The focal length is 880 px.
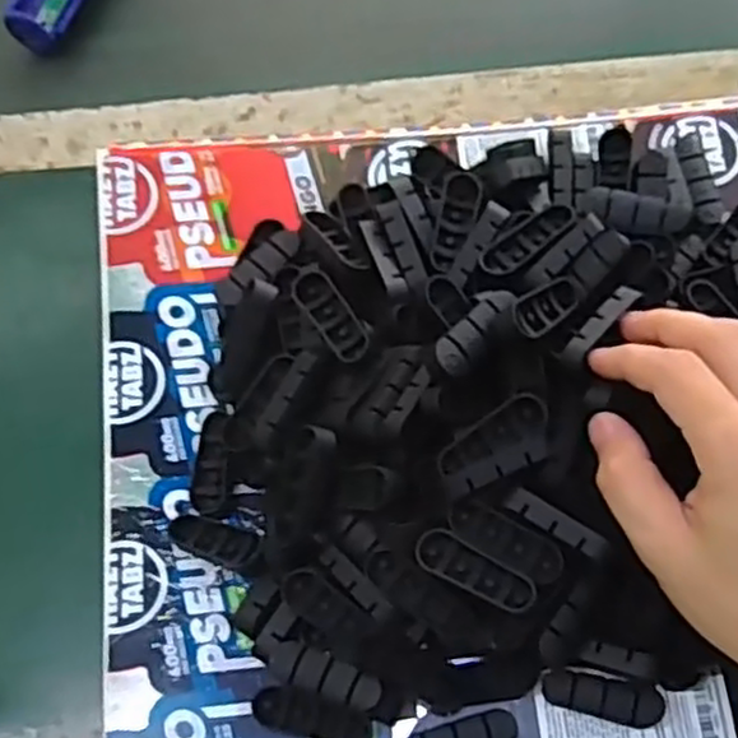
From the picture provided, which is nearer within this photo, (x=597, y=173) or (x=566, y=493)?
(x=566, y=493)

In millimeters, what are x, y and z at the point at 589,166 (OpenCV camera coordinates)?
(107, -96, 436)

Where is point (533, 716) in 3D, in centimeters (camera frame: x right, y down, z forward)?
(6.7, 14.2, 34.2)

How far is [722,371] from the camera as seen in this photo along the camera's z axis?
0.317 metres

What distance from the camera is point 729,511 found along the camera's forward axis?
0.946 feet

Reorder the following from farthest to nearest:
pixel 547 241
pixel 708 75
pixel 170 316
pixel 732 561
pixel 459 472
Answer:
pixel 708 75 > pixel 170 316 > pixel 547 241 > pixel 459 472 > pixel 732 561

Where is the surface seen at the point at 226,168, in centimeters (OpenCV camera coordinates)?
(-6.9, -9.6, 46.2)

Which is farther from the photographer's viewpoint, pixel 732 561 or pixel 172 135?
pixel 172 135

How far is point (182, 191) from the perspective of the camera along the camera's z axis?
0.458 m

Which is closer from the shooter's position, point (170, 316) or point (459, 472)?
point (459, 472)

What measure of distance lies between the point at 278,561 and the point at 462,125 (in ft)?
0.819

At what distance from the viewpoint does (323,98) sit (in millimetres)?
499

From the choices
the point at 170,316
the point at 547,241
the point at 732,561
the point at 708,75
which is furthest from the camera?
the point at 708,75

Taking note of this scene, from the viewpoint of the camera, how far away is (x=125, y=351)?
1.407 ft

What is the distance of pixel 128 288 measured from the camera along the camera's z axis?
44.1 cm

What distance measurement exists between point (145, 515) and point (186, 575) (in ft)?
0.111

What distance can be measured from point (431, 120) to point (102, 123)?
17.3cm

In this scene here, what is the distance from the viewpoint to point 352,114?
49.5 centimetres

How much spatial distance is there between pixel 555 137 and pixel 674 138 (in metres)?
0.065

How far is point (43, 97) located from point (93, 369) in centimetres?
18.9

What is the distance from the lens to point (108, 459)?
40.6cm

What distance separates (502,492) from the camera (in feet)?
1.116

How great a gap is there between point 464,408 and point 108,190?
0.713ft
